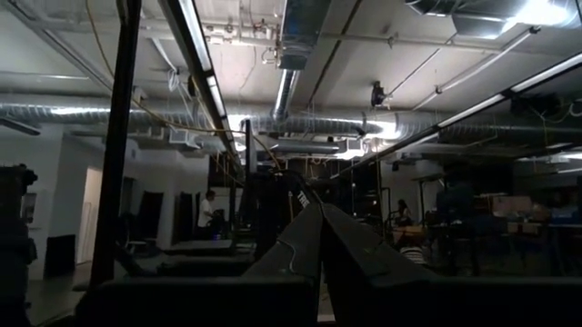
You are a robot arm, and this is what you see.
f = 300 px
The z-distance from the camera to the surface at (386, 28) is 283.8 cm.
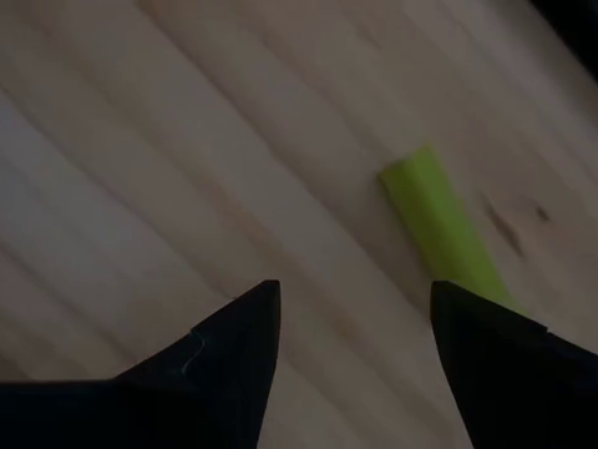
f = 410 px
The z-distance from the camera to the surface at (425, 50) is 16.9 cm.
